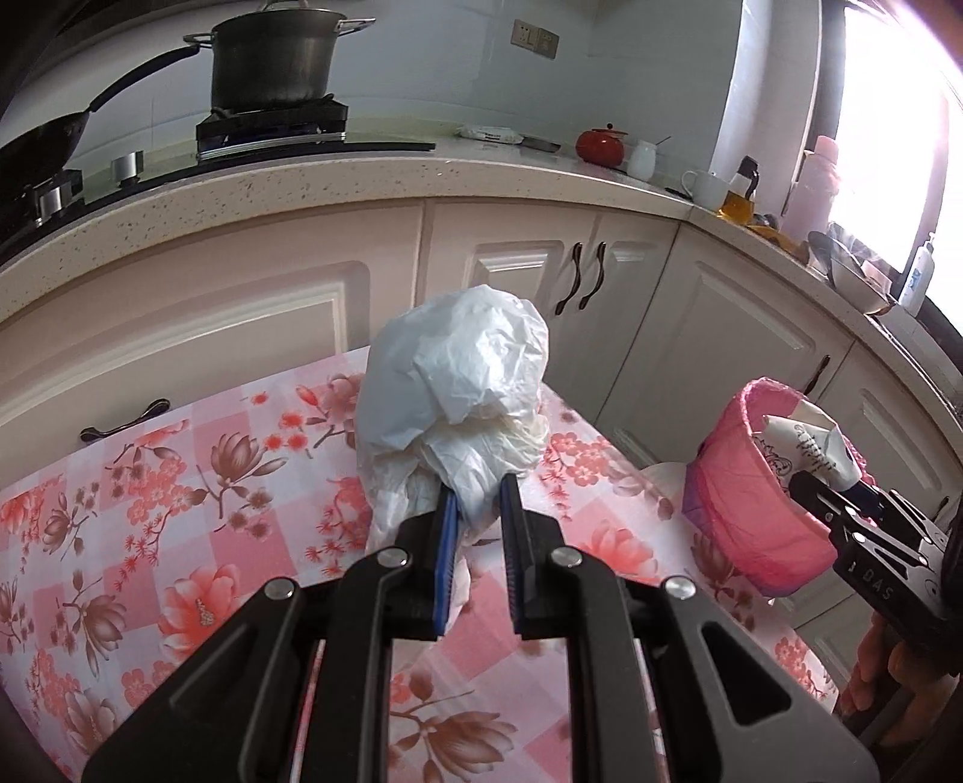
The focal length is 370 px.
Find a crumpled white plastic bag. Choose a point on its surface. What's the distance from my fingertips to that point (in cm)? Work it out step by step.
Where the fingertips would meet: pixel (478, 493), depth ≈ 13.1 cm
Crumpled white plastic bag: pixel (458, 386), depth ≈ 10.1 cm
Forward = object depth - fingertip depth = 10.1 - 13.1 = -3.0 cm
Right of the fingertips ≈ -0.5 cm
Down from the fingertips ≈ -3.8 cm
Total distance = √(forward² + right² + down²) = √((-3.0)² + (-0.5)² + (-3.8)²) = 4.9 cm
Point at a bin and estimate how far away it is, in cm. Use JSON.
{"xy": [753, 500], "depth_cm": 25.1}
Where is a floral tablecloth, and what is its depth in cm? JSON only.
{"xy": [181, 482], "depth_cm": 22.1}
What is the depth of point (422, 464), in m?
0.110
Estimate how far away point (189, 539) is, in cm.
19.2
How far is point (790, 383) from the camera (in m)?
0.543
